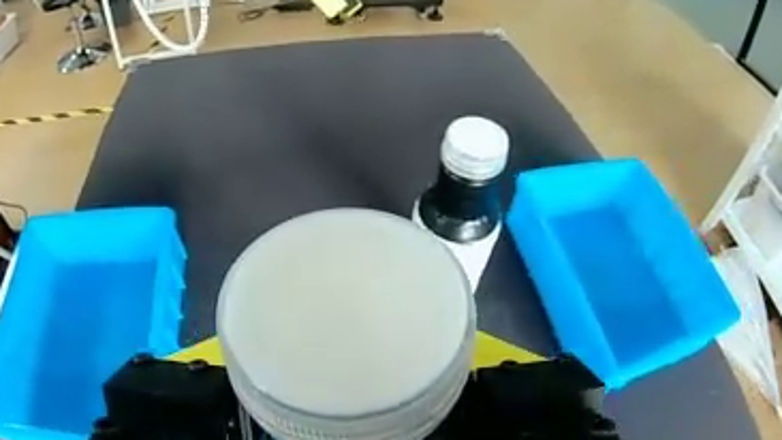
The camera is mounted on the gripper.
How far back from the lens is the bottle located at column 464, row 210? [centimetres] Tell me briefly.
Approximately 29.0 cm.

open gripper how much for the cap located at column 473, row 144? [centimetres] Tell me briefly.
I'd estimate 4.0 cm.

How much distance separates the camera from the cap located at column 473, row 144? [centimetres] Tell me briefly.
26.7 cm or so.

